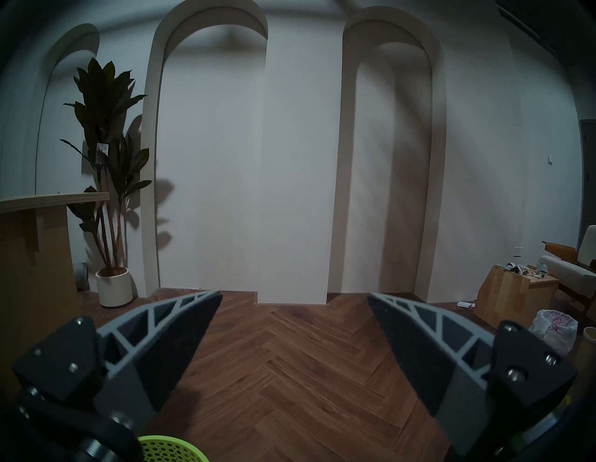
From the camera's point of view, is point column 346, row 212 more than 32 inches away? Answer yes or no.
Yes.
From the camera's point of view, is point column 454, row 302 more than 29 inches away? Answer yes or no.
Yes.
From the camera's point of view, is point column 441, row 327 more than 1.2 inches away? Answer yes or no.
Yes.
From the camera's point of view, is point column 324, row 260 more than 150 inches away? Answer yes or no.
No.
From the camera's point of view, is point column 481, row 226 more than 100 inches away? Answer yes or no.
No.
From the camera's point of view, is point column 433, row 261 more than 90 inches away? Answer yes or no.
No.
